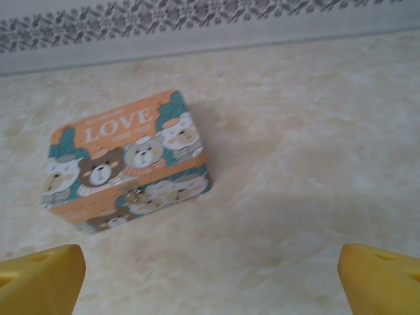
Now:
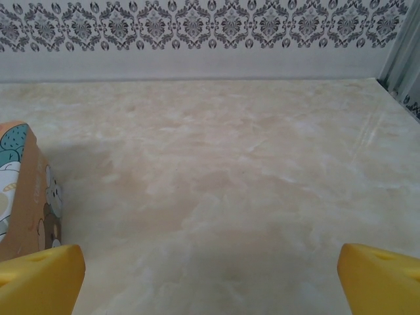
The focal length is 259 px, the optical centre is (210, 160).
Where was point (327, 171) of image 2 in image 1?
[377, 110]
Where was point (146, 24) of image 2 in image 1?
[224, 3]
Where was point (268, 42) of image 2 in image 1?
[327, 5]
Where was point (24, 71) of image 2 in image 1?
[128, 52]
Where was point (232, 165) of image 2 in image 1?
[305, 110]
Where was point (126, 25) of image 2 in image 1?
[207, 6]
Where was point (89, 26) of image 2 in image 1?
[178, 10]
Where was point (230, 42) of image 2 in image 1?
[293, 10]
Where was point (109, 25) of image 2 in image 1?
[194, 7]
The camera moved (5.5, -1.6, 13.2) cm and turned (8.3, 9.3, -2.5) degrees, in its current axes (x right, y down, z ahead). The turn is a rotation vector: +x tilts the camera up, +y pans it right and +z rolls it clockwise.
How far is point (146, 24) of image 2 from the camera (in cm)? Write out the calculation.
Match in image 1: (224, 3)
Lens distortion: small
With the camera's turn undone = (224, 3) rotated by (-8.3, -9.3, 2.5) degrees = (188, 50)
Parallax in x = 188 - 146 = 42 px
Pixels from centre = 188 - 210 = -22 px
Depth = (focal length · move right - pixels from centre · move ahead) / parallax = (259 · 5.5 - (-22) · 13.2) / 42 = (1424.5 - (-290.4)) / 42 = 1714.9 / 42 = 40.8 cm
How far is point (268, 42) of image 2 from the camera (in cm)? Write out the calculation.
Match in image 1: (327, 5)
Lens distortion: small
With the camera's turn undone = (327, 5) rotated by (-8.3, -9.3, 2.5) degrees = (278, 63)
Parallax in y = 63 - 42 = 21 px
Pixels from centre = 63 - 160 = -97 px
Depth = (focal length · move down - pixels from centre · move ahead) / parallax = (259 · (-1.6) - (-97) · 13.2) / 21 = (-414.4 - (-1280.4)) / 21 = 866 / 21 = 41.2 cm
